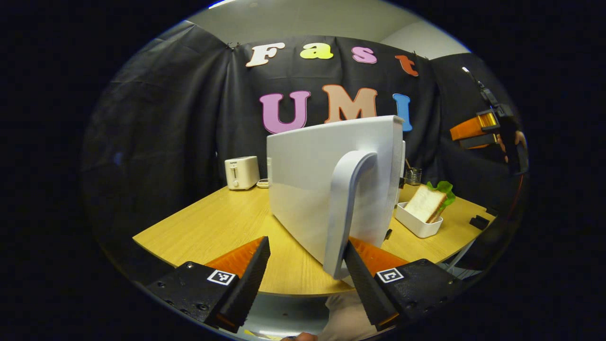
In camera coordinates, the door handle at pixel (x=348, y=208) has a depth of 106 mm.
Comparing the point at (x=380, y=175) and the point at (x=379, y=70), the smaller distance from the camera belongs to the point at (x=380, y=175).
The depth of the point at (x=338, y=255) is 113 mm.
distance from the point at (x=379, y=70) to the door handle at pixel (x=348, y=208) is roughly 1154 mm
